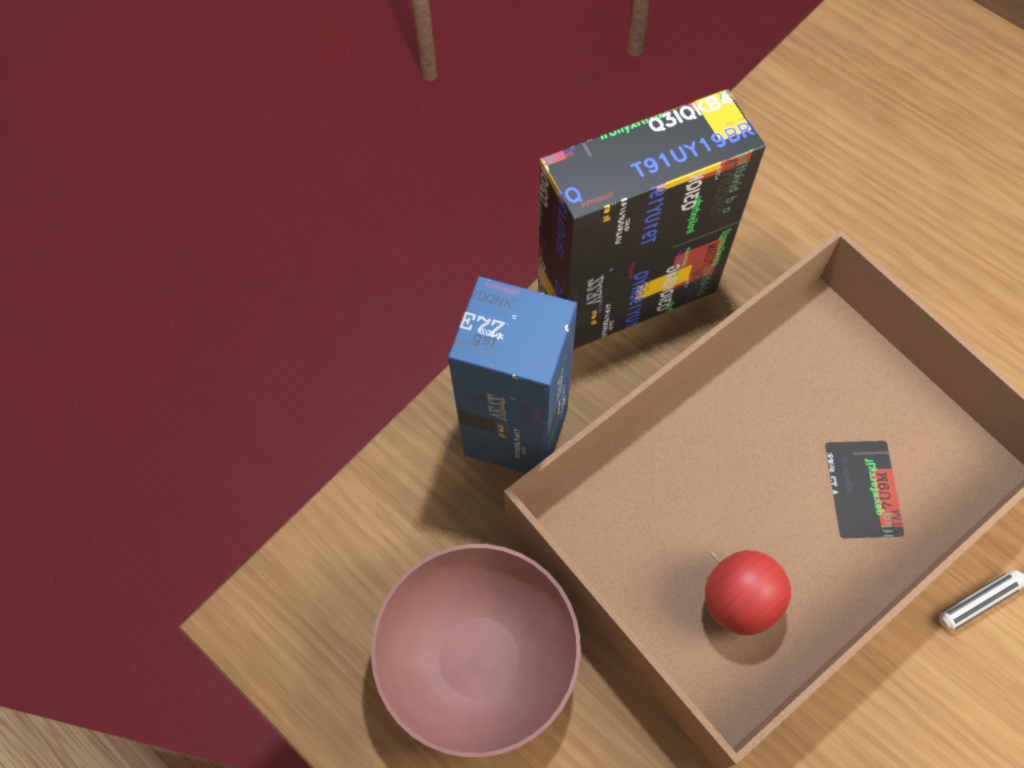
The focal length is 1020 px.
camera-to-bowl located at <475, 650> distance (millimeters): 821
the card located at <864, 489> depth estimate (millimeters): 871
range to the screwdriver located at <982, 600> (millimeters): 819
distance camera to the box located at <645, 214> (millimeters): 770
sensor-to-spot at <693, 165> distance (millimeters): 749
